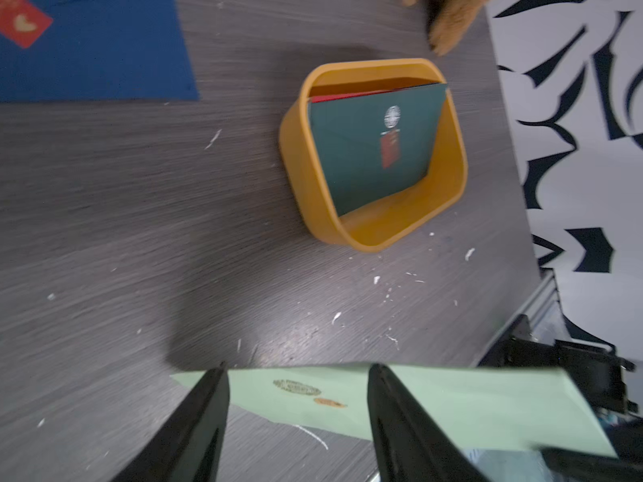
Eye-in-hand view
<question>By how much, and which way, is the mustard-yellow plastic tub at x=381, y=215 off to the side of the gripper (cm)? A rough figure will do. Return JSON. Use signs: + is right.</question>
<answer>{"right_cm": 11}</answer>
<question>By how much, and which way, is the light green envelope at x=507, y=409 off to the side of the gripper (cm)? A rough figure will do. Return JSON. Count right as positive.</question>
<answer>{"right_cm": 9}</answer>
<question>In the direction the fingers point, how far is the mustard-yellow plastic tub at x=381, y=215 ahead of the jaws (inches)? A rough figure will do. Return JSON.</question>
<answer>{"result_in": 10}</answer>
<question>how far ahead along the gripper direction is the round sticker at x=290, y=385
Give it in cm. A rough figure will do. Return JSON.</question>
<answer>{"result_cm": 3}</answer>
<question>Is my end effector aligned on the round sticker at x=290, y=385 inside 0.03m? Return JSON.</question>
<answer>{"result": false}</answer>
